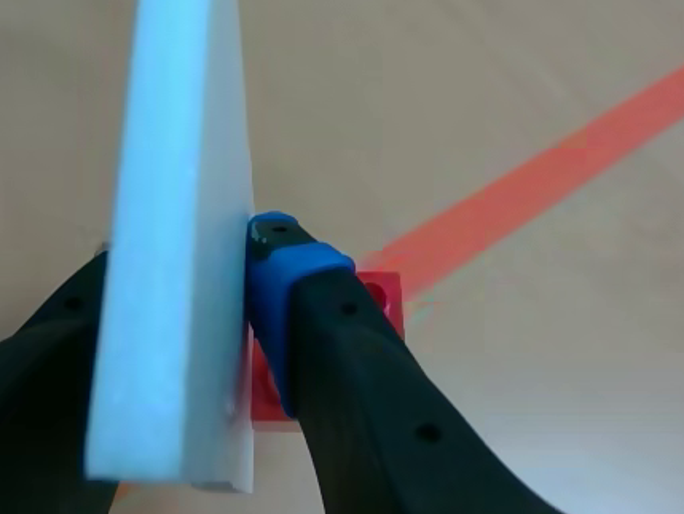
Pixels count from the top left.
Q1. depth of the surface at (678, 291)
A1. About 9.9 inches.

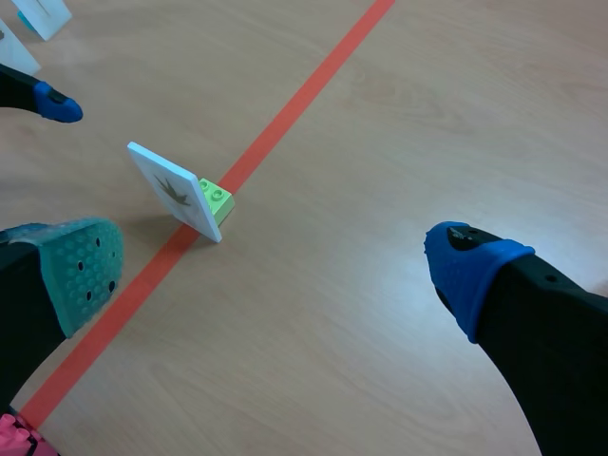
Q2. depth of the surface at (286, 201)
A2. About 13.3 inches.

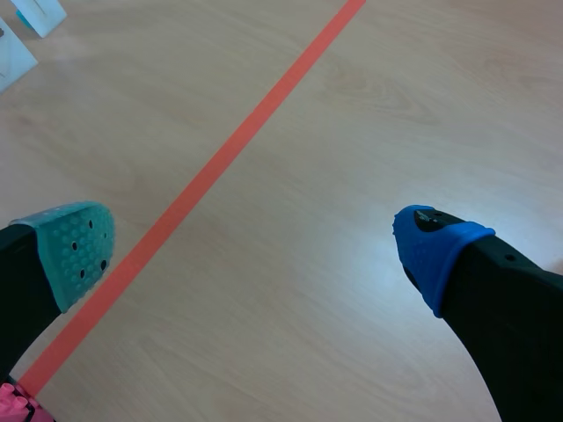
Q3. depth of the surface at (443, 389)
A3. About 10.4 inches.

